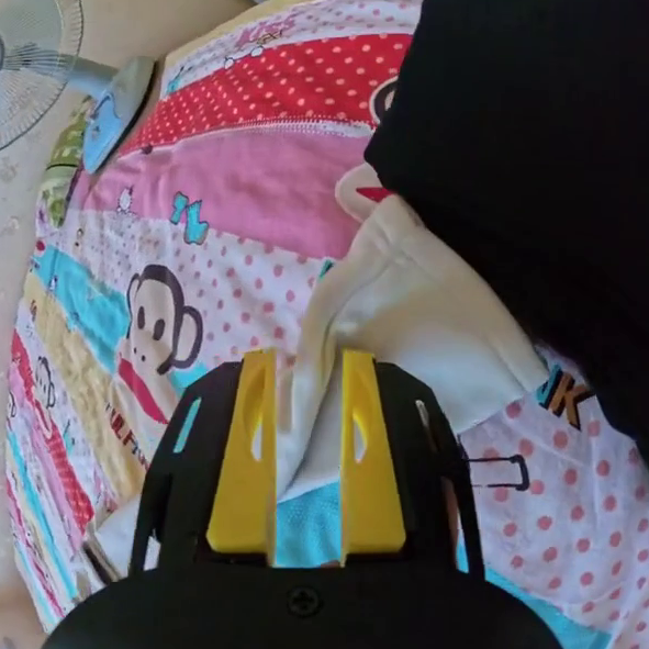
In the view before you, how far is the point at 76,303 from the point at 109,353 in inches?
7.76

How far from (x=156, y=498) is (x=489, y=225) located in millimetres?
162

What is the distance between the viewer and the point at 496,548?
0.374 feet

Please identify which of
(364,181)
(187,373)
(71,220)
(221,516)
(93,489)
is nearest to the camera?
(221,516)

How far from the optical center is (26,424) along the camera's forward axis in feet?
1.817

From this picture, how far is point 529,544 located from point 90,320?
54.3cm

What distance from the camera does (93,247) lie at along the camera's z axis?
1.353ft

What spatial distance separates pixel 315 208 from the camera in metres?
0.193

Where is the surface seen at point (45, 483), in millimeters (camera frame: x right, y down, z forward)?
(-646, 350, 456)

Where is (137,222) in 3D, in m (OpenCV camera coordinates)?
(-0.231, -0.135, 0.333)

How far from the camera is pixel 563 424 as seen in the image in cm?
11.2

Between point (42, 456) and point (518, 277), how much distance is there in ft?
2.915

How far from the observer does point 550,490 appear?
0.109 m

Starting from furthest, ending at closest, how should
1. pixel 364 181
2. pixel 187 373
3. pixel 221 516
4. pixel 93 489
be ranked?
pixel 93 489, pixel 187 373, pixel 364 181, pixel 221 516

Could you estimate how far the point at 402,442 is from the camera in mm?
79

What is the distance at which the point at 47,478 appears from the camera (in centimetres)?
45.0

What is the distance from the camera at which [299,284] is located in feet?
0.624

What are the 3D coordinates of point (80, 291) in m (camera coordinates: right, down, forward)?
(-0.409, -0.068, 0.418)

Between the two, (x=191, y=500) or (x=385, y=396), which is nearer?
(x=191, y=500)

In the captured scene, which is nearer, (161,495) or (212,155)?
(161,495)

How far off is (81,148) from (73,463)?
0.730m

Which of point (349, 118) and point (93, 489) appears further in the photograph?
point (93, 489)

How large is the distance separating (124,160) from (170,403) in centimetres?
42.9
